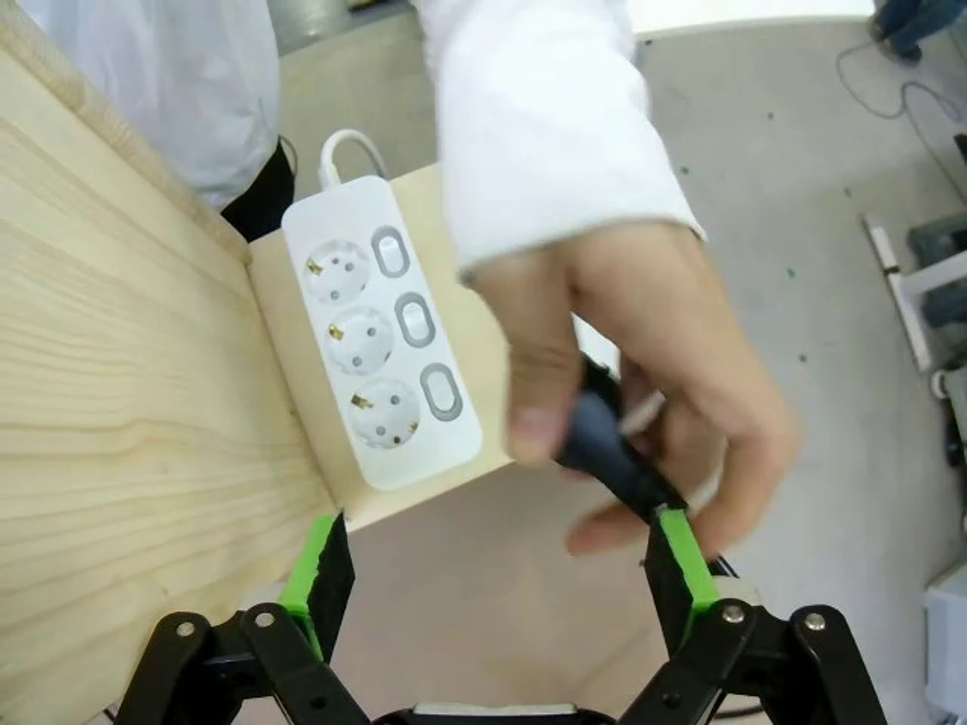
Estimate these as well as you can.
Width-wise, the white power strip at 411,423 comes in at 7cm.
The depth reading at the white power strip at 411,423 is 29cm.
